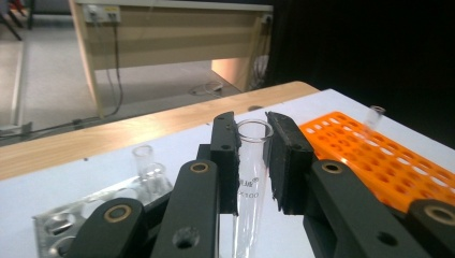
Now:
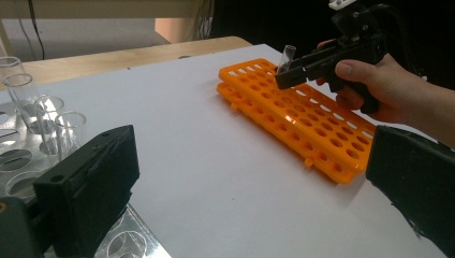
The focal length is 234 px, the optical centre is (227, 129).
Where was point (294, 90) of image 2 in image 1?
[379, 148]
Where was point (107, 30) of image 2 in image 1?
[171, 71]
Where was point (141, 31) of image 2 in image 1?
[199, 71]
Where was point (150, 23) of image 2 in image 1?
[208, 62]
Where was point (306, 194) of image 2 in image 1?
out of view
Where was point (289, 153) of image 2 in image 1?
hidden
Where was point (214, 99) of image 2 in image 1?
hidden
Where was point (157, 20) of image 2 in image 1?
[214, 60]
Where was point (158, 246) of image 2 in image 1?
out of view
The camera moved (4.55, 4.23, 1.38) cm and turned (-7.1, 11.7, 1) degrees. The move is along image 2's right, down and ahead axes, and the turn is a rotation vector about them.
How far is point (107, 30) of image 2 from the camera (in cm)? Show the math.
In image 1: (171, 71)
Lens distortion: small
Without the rotation = (171, 71) rotated by (7.1, -11.7, -1) degrees = (112, 35)
Shift in x = 112 − 107 = 5 px, too small to triangulate
Depth by eye ≈ 201.8 cm
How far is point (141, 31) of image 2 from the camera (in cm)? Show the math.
In image 1: (199, 71)
Lens distortion: small
Without the rotation = (199, 71) rotated by (7.1, -11.7, -1) degrees = (145, 36)
Shift in y = 36 − 31 = 5 px, too small to triangulate
Depth by eye ≈ 215.2 cm
